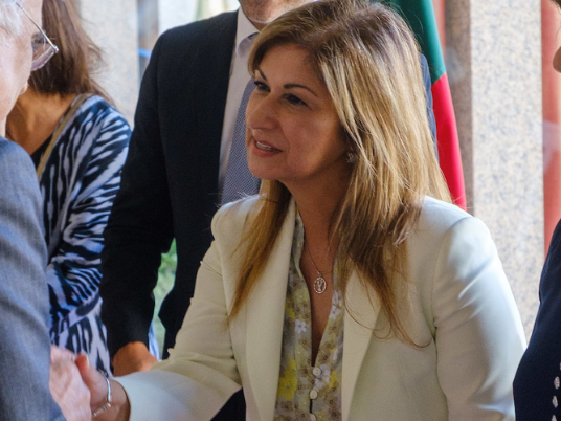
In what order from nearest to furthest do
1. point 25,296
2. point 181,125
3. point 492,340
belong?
point 25,296
point 492,340
point 181,125

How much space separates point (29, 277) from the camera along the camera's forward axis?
4.81 feet

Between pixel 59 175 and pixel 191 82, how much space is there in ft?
1.26

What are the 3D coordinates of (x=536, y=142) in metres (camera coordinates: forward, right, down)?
(3.66, 0.75, -0.20)

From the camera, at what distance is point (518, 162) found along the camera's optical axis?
3.65m

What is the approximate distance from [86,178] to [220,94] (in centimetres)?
38

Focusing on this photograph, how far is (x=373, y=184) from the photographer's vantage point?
201 cm

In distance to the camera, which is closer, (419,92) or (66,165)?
(419,92)

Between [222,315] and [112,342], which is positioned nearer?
[222,315]

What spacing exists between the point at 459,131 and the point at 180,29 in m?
1.14

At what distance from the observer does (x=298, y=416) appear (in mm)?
2043

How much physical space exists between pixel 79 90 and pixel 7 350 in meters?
1.52

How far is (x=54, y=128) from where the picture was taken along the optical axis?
9.30 feet

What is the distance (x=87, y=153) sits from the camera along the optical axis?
2777 mm

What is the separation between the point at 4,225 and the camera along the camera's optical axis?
1438mm

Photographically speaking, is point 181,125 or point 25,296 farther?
point 181,125

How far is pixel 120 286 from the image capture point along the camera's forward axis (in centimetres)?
269

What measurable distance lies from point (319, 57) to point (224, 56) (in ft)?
2.06

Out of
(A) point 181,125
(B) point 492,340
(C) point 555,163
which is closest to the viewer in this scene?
(B) point 492,340

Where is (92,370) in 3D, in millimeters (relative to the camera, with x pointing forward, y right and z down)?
(2043, -311, 264)

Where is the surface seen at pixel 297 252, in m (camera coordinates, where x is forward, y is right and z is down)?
(2.16, 0.03, 0.07)

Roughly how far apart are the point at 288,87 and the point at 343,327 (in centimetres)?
41

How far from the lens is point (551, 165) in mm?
3667
